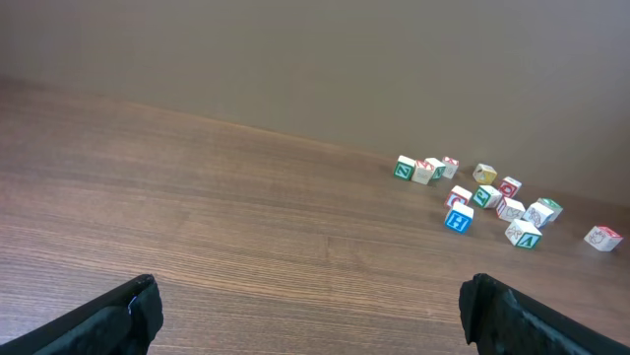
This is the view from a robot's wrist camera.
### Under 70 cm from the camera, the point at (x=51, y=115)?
Yes.

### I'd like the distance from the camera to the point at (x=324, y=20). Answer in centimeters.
It's 52.1 cm away.

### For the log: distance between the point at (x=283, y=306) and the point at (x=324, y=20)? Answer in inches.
My estimate is 17.4 in.

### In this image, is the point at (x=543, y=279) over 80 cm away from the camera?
No.

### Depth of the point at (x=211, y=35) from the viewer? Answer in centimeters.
I'd say 52.5 cm.

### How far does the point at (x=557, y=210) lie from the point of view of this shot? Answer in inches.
That's 21.6 in.

